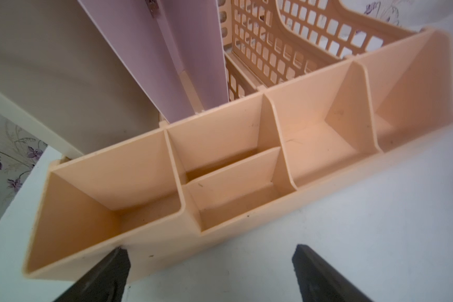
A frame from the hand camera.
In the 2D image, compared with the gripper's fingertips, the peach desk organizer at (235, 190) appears higher.
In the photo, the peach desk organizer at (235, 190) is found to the right of the gripper.
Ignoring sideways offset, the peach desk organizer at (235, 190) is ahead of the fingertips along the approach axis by 7 centimetres.
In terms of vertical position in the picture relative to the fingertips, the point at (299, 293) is further down.
